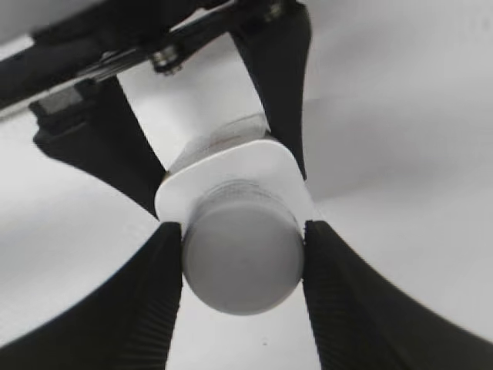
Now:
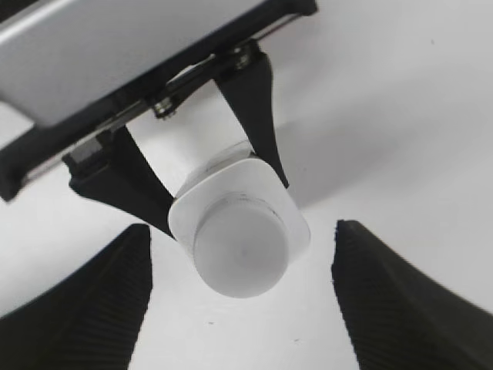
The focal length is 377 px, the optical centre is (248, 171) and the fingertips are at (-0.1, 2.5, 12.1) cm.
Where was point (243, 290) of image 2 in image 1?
[239, 305]
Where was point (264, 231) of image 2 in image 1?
[273, 236]
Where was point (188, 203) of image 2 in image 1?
[182, 184]
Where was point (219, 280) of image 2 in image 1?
[210, 289]
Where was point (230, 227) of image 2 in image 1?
[231, 226]
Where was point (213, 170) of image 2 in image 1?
[219, 148]
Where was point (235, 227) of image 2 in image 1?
[238, 226]
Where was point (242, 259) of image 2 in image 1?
[242, 269]
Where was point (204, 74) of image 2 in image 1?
[220, 22]
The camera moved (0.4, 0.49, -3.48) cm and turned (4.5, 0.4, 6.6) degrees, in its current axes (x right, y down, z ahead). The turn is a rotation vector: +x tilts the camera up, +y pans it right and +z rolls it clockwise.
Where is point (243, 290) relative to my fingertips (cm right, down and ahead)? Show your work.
Match in image 1: (239, 305)
Lens distortion: small
Corrected for the turn = (239, 305) rotated by (-4.5, -0.4, -6.6) degrees = (254, 340)
Disparity in y = 340 - 290 = 50 px
Pixels from centre = 340 - 171 = 169 px
Depth = (focal length × move down - pixels from centre × move ahead) / disparity = (377 × 0.49 - 169 × (-3.48)) / 50 = (184.73 - (-588.12)) / 50 = 772.85 / 50 = 15.5 cm
Right of the camera = (x - centre x) × depth / focal length = (243 - 248) × 15.5 / 377 = -0.2 cm
Down from the camera = (y - centre y) × depth / focal length = (290 - 171) × 15.5 / 377 = 4.9 cm
Offset = (right, down, depth) - fingertips = (-0.2, 4.9, 15.5) - (-0.1, 2.5, 12.1) = (-0.1, 2.4, 3.4) cm
Between the fingers? no
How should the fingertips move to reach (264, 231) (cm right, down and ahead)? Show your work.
Match in image 1: (273, 236)
Lens distortion: small
Corrected for the turn = (273, 236) rotated by (-4.5, -0.4, -6.6) degrees = (280, 264)
Disparity in y = 264 - 231 = 33 px
Pixels from centre = 264 - 171 = 93 px
Depth = (focal length × move down - pixels from centre × move ahead) / disparity = (377 × 0.49 - 93 × (-3.48)) / 33 = (184.73 - (-323.64)) / 33 = 508.37 / 33 = 15.4 cm
Right of the camera = (x - centre x) × depth / focal length = (264 - 248) × 15.4 / 377 = 0.7 cm
Down from the camera = (y - centre y) × depth / focal length = (231 - 171) × 15.4 / 377 = 2.5 cm
Offset = (right, down, depth) - fingertips = (0.7, 2.5, 15.4) - (-0.1, 2.5, 12.1) = (0.8, 0.0, 3.3) cm
Between the fingers? no
